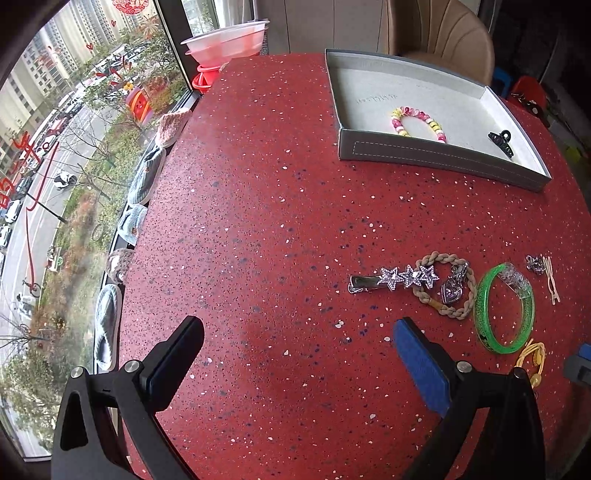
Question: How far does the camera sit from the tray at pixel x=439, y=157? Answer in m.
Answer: Looks like 0.164 metres.

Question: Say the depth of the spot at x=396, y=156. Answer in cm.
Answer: Its depth is about 17.2 centimetres.

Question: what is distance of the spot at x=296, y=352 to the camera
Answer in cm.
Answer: The spot at x=296, y=352 sits about 13.3 centimetres away.

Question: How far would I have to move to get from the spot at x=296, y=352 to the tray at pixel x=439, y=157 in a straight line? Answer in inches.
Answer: Around 7.8 inches.

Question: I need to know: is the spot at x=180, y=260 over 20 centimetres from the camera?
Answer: No.

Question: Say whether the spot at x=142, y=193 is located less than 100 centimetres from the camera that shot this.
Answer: Yes.

